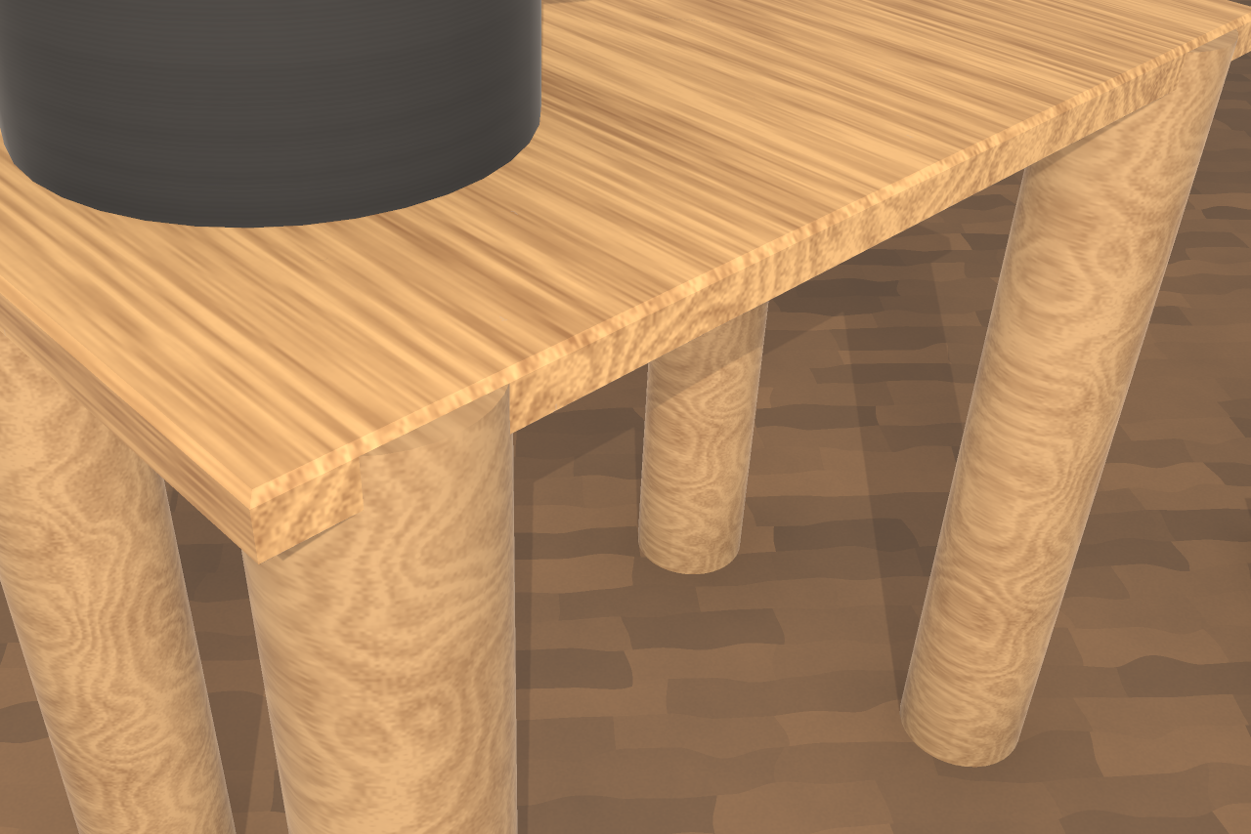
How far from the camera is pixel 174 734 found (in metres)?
0.237

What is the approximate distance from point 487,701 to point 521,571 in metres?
0.210

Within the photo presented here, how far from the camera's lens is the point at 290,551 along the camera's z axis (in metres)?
0.124

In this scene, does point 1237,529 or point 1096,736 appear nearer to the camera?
point 1096,736

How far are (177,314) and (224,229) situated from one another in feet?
0.059

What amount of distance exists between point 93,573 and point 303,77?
0.344 ft

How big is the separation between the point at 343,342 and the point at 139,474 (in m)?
0.094

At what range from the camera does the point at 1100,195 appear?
22.3 cm

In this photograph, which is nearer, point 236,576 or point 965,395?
point 236,576

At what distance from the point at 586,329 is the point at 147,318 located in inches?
1.69

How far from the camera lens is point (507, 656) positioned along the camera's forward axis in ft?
0.475

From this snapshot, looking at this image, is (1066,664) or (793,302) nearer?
(1066,664)

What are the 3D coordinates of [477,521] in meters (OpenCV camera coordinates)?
(-0.014, 0.010, 0.128)

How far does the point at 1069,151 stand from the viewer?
8.78 inches

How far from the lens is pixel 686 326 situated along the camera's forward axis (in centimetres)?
14.3

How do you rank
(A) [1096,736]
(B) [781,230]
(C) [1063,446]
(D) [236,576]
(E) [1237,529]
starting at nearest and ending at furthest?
(B) [781,230] < (C) [1063,446] < (A) [1096,736] < (D) [236,576] < (E) [1237,529]

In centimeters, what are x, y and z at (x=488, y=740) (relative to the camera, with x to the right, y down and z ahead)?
(-1.5, 3.5, 14.6)

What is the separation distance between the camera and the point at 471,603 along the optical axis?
5.22 inches

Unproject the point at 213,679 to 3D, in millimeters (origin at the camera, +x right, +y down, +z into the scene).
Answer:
(-98, 62, 318)

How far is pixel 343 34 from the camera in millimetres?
138

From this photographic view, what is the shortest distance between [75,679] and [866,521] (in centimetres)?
22.1

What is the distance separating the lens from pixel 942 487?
38.9 centimetres

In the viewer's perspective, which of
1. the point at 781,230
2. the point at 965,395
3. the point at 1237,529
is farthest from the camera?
the point at 965,395
